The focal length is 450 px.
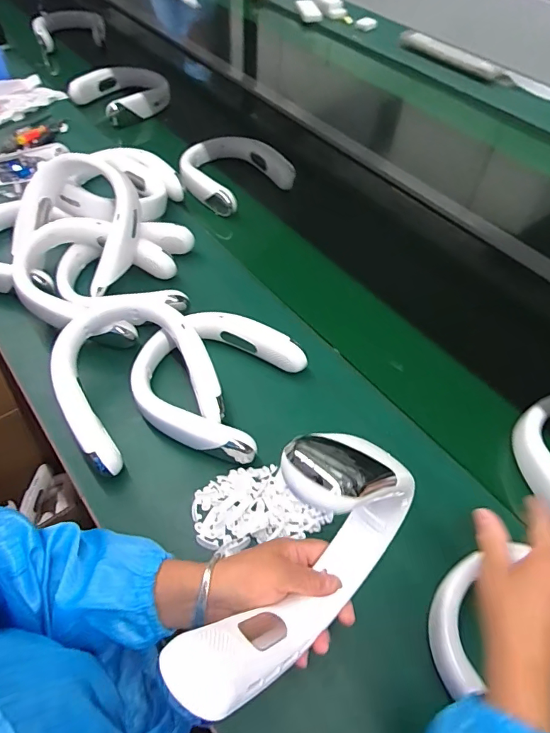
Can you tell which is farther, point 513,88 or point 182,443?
point 513,88

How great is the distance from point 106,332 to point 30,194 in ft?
0.918

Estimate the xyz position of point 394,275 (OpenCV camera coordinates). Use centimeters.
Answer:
(52.0, -39.8, 197.0)

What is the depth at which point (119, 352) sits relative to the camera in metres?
0.629

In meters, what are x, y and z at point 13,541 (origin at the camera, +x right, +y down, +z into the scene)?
(-0.231, 0.155, 0.388)

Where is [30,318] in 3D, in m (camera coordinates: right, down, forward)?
(-0.358, -0.070, 0.651)

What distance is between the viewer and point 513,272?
1699 millimetres

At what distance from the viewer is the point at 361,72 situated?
1738 millimetres

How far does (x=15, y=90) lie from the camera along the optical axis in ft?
3.250

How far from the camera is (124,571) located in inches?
14.84

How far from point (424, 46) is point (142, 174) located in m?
1.116

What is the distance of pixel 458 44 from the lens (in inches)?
53.27

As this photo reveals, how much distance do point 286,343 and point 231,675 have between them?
42.1cm

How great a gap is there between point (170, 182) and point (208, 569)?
0.710 metres

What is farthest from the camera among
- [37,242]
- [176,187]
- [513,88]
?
[513,88]

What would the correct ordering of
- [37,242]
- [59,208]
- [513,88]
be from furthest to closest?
[513,88] → [59,208] → [37,242]

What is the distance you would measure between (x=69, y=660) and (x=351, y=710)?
0.310 m

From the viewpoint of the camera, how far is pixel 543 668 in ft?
1.012

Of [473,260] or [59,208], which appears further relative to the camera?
[473,260]

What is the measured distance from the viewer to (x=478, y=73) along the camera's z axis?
1.360 m

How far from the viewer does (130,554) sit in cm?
39.2

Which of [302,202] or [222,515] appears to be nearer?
[222,515]

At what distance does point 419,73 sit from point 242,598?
1.715 m
